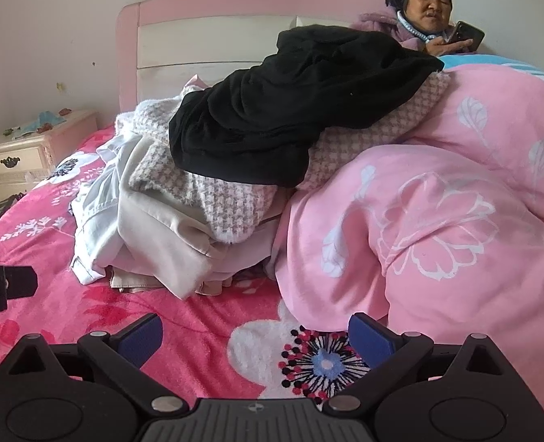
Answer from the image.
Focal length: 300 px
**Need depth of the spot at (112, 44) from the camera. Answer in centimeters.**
105.7 centimeters.

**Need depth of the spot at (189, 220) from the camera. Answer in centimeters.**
35.0 centimeters.

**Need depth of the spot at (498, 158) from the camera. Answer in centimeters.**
26.4 centimeters.

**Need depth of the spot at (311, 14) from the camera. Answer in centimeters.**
92.5 centimeters.

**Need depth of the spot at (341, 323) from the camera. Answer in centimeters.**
33.3 centimeters.

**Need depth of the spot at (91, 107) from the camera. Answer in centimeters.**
121.0 centimeters.

